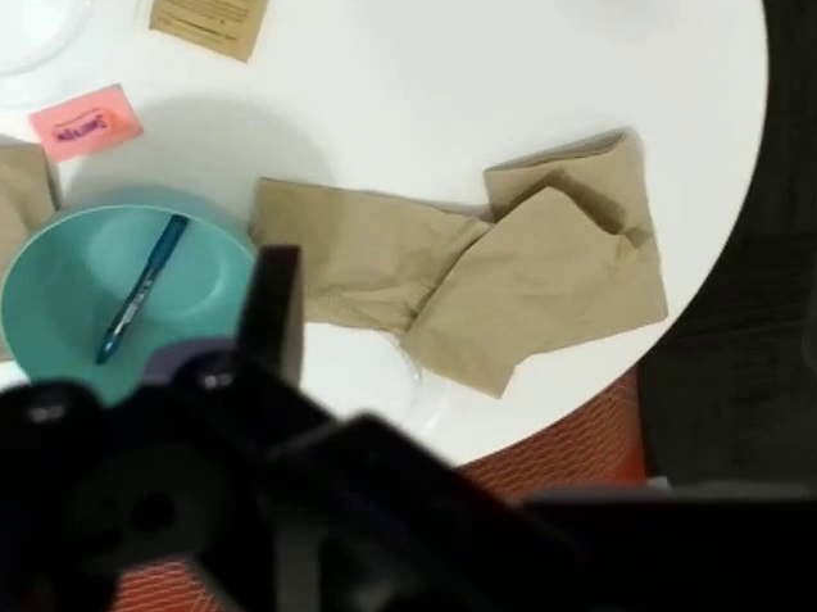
> Any idea how wide the bowl is?
165 mm
> Find the depth of the whole pen.
635 mm
> Find the depth of the bowl.
605 mm
> What's the length of the vector from the bowl located at (41, 275) to the whole pen located at (143, 290)?
66 mm
